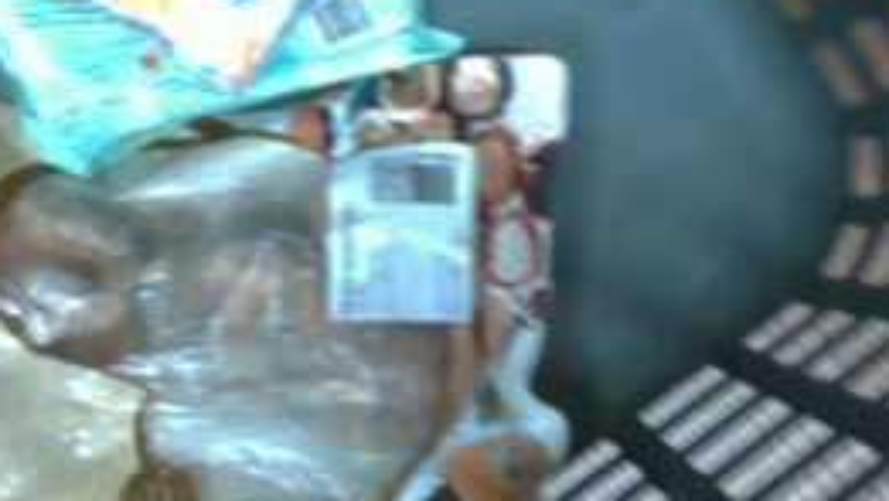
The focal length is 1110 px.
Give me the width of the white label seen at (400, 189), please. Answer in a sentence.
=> In reality, the white label seen at (400, 189) is 39 mm wide.
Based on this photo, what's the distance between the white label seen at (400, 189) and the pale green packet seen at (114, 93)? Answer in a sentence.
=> The white label seen at (400, 189) and the pale green packet seen at (114, 93) are 83 mm apart.
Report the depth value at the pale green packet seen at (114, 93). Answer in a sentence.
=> The range from the camera to the pale green packet seen at (114, 93) is 305 mm.
